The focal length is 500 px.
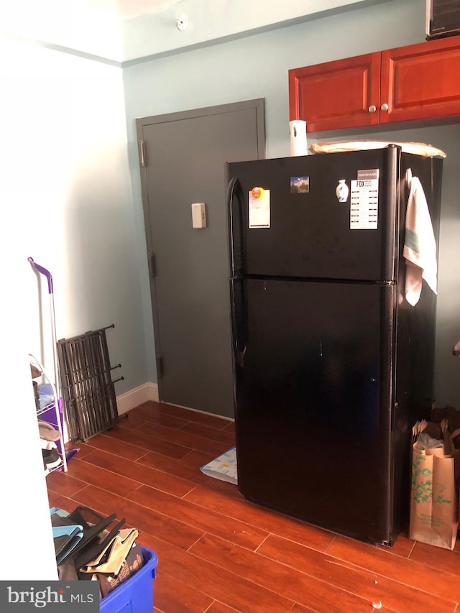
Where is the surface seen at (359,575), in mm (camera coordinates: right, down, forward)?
(522, 1084, 1991)

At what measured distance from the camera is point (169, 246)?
11.3 ft

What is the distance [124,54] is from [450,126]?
212cm

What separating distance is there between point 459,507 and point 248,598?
98cm

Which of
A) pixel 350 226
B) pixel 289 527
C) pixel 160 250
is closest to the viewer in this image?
pixel 350 226

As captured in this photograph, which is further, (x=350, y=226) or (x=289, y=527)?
(x=289, y=527)

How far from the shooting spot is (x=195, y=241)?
130 inches

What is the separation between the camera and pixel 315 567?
2051mm

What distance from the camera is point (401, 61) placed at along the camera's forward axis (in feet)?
6.94

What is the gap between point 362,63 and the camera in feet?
7.20

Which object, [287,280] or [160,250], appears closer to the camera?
[287,280]

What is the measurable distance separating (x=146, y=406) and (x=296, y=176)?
2326mm

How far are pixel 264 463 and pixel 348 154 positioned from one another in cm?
145

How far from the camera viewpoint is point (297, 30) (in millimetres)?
2689

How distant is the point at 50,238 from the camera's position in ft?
10.0

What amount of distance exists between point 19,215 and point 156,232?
3.10 feet

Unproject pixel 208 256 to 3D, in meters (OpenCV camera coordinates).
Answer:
(-0.14, -0.33, 3.27)

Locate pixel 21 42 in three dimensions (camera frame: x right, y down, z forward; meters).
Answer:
(-1.17, -1.48, 2.78)

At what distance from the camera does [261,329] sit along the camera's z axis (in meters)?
2.25

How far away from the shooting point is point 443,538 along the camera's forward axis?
214 centimetres

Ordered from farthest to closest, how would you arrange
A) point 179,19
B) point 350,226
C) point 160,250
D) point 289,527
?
point 160,250, point 179,19, point 289,527, point 350,226

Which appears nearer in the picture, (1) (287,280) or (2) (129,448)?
(1) (287,280)

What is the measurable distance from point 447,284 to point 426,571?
4.35ft
